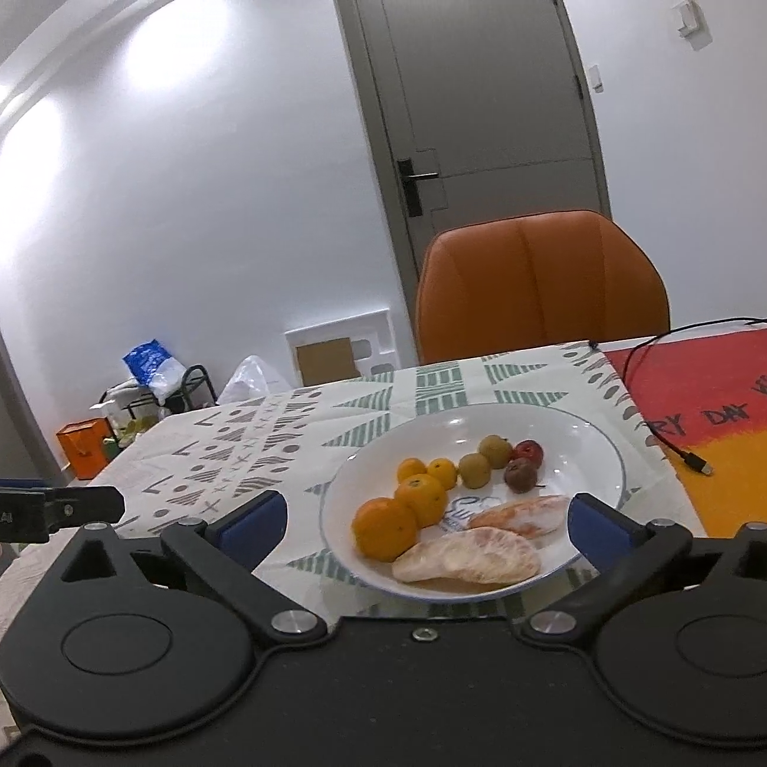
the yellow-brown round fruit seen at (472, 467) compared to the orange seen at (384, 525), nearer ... The orange
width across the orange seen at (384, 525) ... 4.2 cm
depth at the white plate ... 30.6 cm
